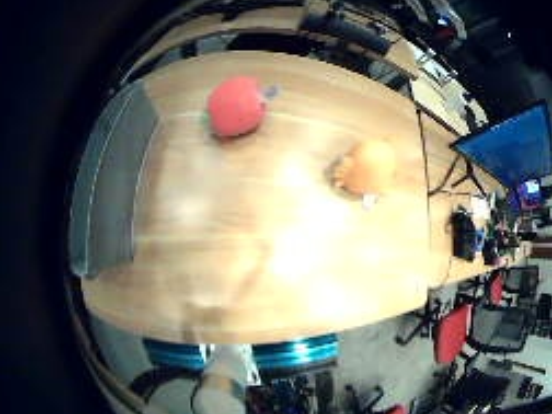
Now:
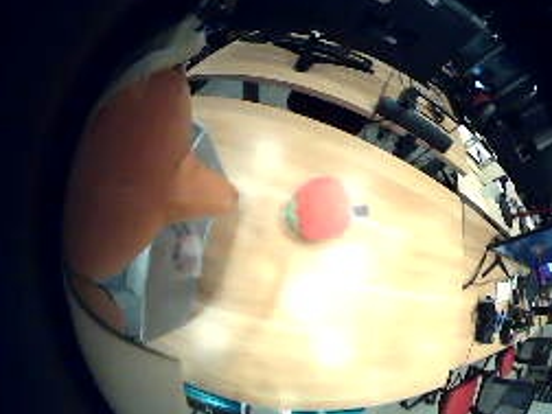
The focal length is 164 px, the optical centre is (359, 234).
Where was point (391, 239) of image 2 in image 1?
[325, 133]
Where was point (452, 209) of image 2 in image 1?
[401, 107]
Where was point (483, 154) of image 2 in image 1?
[440, 71]
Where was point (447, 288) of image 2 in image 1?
[409, 190]
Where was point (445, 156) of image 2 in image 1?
[387, 60]
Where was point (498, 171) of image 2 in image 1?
[460, 89]
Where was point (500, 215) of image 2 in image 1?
[467, 130]
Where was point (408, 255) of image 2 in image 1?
[350, 149]
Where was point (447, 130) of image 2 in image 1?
[392, 42]
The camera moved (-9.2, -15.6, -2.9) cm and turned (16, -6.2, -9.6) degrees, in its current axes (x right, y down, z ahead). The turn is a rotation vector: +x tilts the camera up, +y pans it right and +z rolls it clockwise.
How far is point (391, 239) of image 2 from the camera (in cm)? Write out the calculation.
Same point in image 1: (325, 133)
Lens distortion: too large to triangulate
Estimated depth ≈ 43.8 cm
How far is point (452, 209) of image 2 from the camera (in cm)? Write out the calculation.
Same point in image 1: (401, 107)
Lens distortion: too large to triangulate
Estimated depth ≈ 58.8 cm
